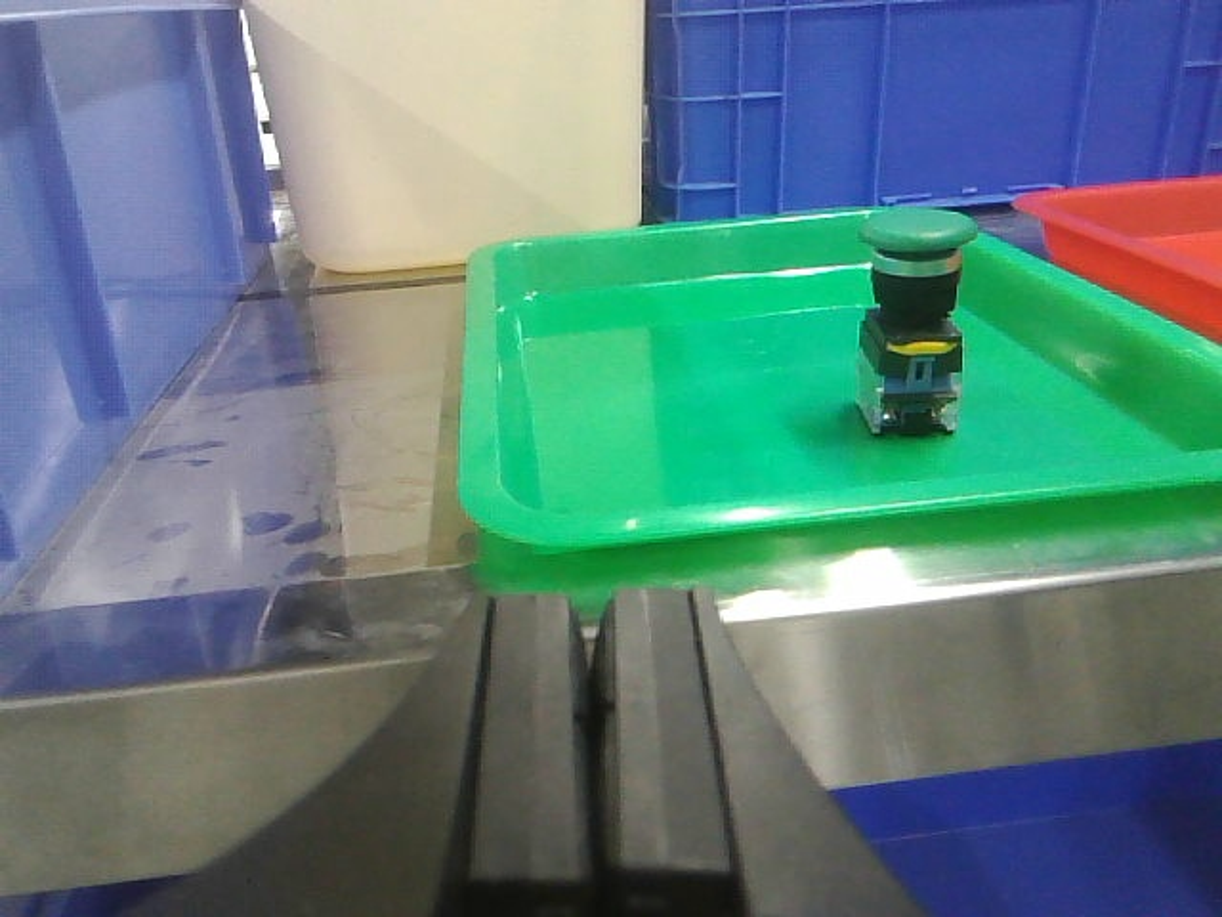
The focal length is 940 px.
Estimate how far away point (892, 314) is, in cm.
32.8
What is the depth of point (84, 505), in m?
0.334
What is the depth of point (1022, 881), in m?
0.849
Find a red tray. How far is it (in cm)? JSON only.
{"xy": [1096, 234], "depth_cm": 46.3}
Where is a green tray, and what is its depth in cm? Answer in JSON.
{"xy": [659, 377], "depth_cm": 41.1}
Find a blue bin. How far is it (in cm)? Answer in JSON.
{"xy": [787, 104], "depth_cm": 59.9}
